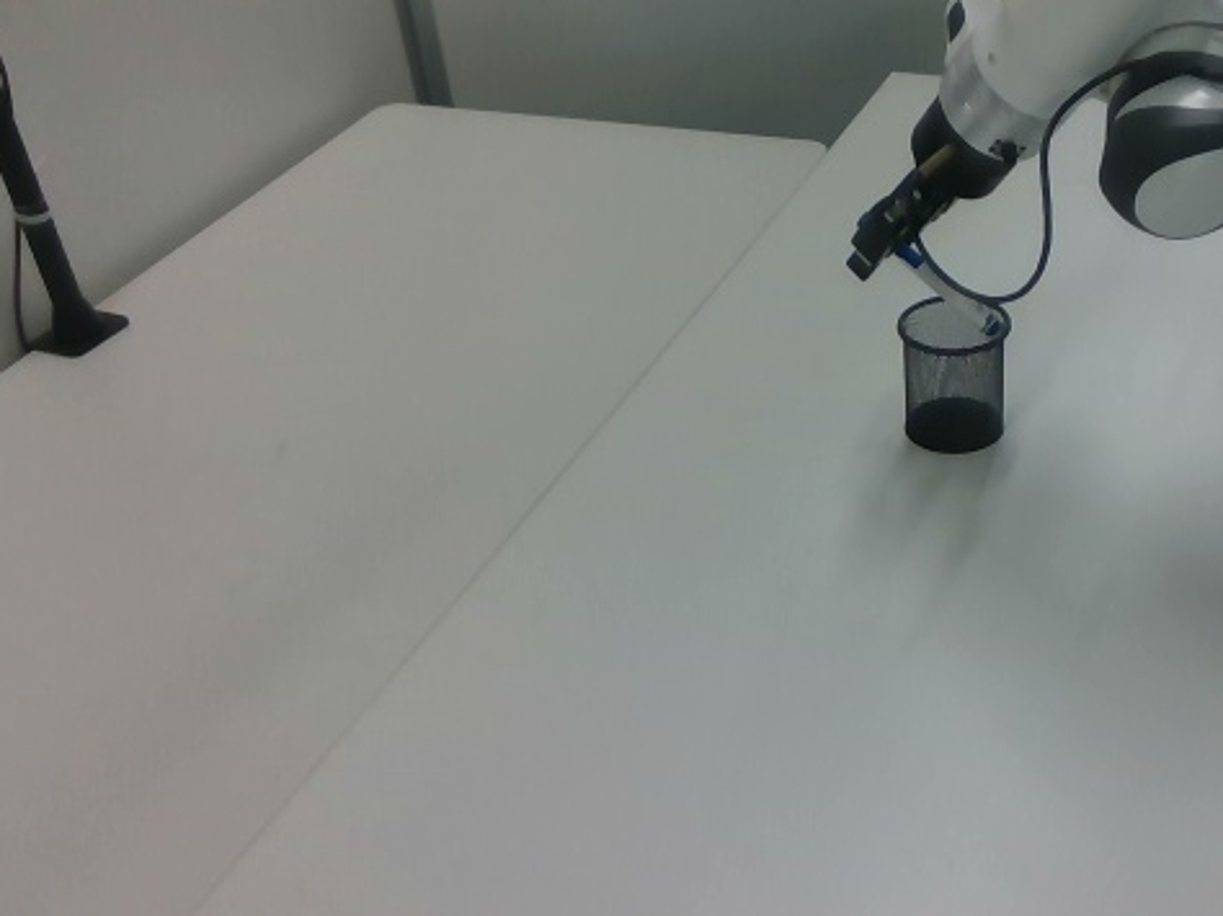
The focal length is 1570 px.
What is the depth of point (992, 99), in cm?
104.3
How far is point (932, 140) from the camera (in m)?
1.11
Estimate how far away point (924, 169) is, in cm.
112.1
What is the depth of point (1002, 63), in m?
1.03
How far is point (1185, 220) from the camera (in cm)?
98.8
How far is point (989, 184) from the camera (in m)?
1.12
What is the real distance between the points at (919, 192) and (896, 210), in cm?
2.2
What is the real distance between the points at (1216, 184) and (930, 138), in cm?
22.5
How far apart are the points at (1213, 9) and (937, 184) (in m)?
0.22
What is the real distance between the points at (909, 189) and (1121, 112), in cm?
18.8
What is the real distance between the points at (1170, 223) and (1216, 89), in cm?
8.5
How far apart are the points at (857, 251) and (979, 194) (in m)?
0.12
